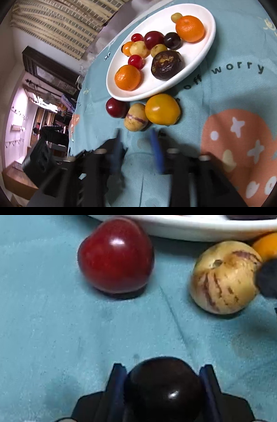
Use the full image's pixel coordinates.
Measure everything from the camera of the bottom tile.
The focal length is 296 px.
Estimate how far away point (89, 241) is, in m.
0.142
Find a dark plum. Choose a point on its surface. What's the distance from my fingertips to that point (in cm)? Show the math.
Where the fingertips would meet: at (160, 374), depth ≈ 13.1 cm
Dark plum: at (164, 396), depth ≈ 10.0 cm
Forward = object depth − fingertip depth = 10.0 − 13.1 = -3.1 cm
Right of the fingertips ≈ 0.1 cm
Down from the fingertips ≈ 0.0 cm
Straight-line distance = √(forward² + right² + down²) = √((-3.1)² + 0.1² + 0.0²) = 3.1 cm
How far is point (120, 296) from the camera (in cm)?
15.9
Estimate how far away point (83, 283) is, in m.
0.162
